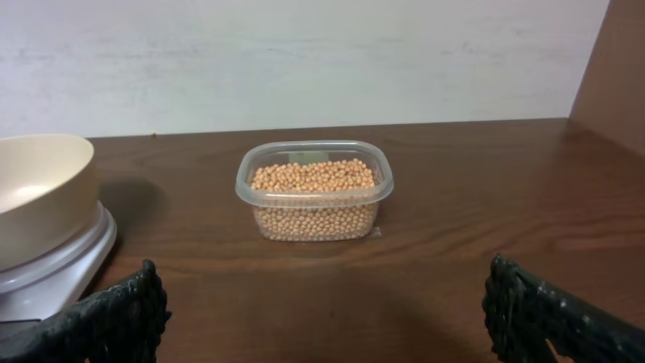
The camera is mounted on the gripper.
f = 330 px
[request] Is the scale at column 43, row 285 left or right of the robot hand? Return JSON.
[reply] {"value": "left"}
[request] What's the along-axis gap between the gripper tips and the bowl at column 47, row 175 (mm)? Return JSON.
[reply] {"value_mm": 247}
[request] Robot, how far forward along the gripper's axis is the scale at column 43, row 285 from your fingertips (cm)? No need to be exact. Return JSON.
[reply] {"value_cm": 14}
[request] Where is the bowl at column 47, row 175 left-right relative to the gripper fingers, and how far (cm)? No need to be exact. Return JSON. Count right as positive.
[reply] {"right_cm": -30}
